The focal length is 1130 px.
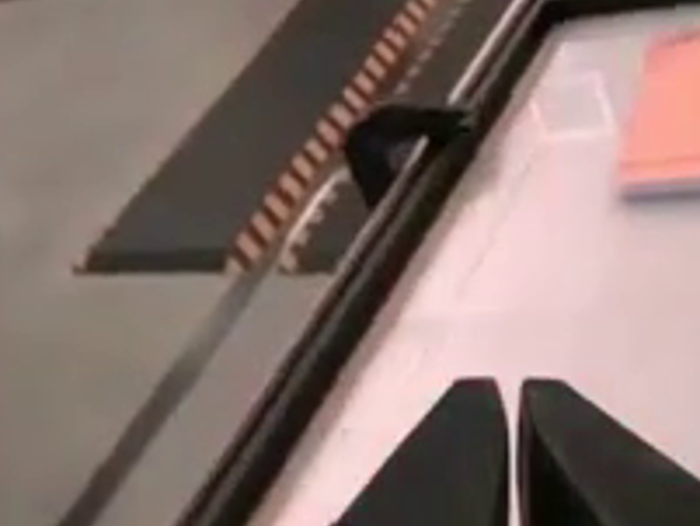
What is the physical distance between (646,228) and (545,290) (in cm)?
5.7

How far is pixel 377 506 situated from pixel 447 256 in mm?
501

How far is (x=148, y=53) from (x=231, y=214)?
3.330ft

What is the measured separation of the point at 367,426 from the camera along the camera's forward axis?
506 mm

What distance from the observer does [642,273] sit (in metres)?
0.505

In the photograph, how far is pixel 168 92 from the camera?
289.0 cm

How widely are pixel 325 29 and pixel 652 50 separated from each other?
222.1cm

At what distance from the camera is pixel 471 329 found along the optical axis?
52.5cm

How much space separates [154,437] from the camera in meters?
1.851

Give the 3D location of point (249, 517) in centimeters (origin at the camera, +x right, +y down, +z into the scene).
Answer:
(-4.3, 11.0, 49.5)

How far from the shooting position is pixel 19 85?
3.335m

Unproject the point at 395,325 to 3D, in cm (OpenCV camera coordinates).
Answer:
(2.3, 3.0, 55.2)

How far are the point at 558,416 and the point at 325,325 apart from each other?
1.502ft

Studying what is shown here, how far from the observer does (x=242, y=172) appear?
241.3cm

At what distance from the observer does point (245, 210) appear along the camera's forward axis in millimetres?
2279

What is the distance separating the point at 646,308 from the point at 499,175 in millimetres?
150

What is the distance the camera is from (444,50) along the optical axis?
8.030ft

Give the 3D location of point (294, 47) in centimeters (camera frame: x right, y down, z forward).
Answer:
(-13.4, -53.4, 278.6)
